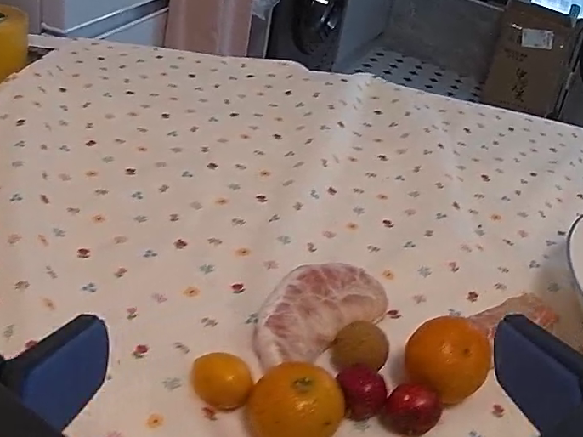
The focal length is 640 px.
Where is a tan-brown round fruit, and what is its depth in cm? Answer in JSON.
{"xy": [359, 346], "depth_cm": 28.9}
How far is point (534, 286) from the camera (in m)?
0.378
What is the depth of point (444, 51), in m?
2.871
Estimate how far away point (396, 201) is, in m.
0.441
